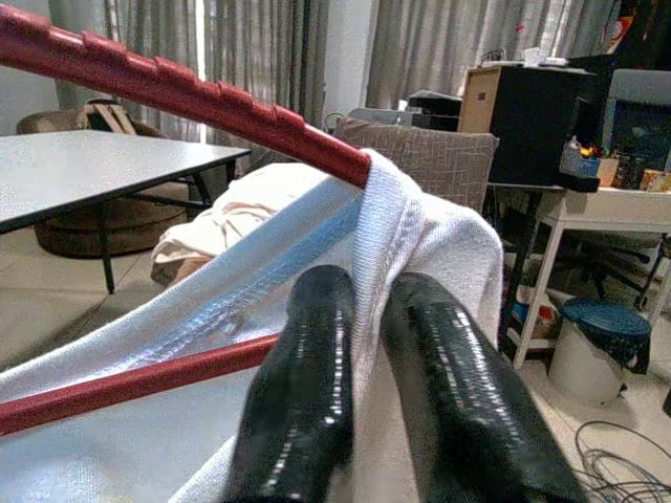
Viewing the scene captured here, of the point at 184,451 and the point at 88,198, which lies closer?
the point at 184,451

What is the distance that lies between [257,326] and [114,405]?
0.149 ft

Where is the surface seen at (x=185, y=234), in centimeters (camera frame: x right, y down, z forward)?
(-21.6, -1.8, 60.2)

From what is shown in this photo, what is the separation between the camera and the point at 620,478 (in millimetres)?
1058

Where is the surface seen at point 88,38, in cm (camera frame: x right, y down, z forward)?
(-4.2, -3.5, 7.0)

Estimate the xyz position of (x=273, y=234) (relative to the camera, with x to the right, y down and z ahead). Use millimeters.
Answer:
(-16, -3, 107)

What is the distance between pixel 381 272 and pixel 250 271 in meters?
0.04

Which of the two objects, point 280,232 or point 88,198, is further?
point 88,198

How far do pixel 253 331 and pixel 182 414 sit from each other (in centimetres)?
3.3

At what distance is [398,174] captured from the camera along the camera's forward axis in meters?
0.10

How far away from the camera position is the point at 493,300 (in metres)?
0.11

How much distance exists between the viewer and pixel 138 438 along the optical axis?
0.12 meters

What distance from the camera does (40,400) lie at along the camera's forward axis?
10.8 centimetres

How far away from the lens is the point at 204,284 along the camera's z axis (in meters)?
0.11

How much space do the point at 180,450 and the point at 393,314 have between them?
7.7 centimetres

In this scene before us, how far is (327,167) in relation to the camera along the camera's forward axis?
0.10 meters

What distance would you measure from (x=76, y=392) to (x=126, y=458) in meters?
0.03

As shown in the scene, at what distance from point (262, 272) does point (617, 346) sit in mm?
1410

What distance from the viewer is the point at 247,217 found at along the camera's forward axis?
1.952 feet

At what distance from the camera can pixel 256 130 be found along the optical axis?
3.32 inches

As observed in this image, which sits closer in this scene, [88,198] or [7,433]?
[7,433]
